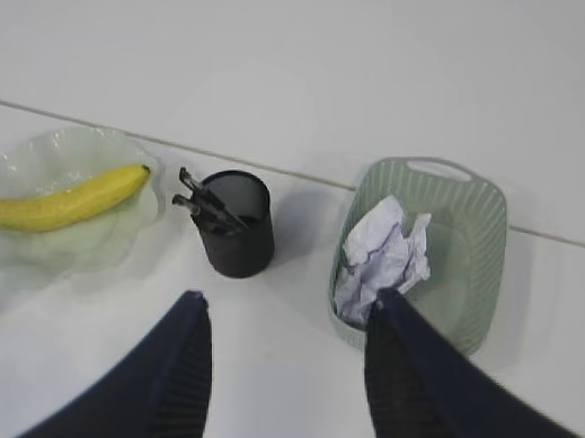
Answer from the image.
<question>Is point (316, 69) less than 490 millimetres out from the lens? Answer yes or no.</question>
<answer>No.</answer>
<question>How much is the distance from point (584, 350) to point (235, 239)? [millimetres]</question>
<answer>371 millimetres.</answer>
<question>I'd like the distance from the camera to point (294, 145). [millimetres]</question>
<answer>734 millimetres.</answer>
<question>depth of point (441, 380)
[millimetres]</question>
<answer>83 millimetres.</answer>
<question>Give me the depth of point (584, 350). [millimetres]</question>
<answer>573 millimetres.</answer>
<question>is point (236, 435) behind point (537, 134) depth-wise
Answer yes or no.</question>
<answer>No.</answer>
